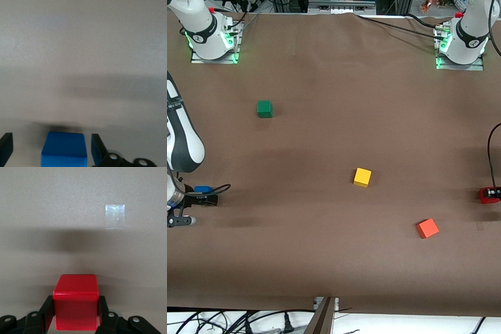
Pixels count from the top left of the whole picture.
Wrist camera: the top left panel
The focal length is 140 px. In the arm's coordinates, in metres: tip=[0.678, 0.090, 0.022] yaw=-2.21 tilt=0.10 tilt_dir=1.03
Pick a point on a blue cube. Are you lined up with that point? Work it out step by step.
Blue cube: pixel (63, 151)
Going straight down, the gripper lands at: (54, 135)
Offset right in the picture ≈ 0.013 m
Offset up in the picture ≈ -0.005 m
Picture right, in the arm's axes = (cos(yaw), sin(yaw)) = (cos(-2.21), sin(-2.21)) = (-0.597, -0.803)
Picture up, in the arm's axes = (-sin(yaw), cos(yaw)) = (0.803, -0.597)
Move = offset right * picture right + offset up * picture up = 0.013 * (-0.597, -0.803) + (-0.005) * (0.803, -0.597) = (-0.012, -0.007) m
Target = tip + move = (0.678, 0.090) + (-0.012, -0.007) = (0.666, 0.083) m
Distance to move = sqrt((-0.012)^2 + (-0.007)^2) = 0.014 m
Lined up (within 0.02 m)? 0.014 < 0.02, so yes
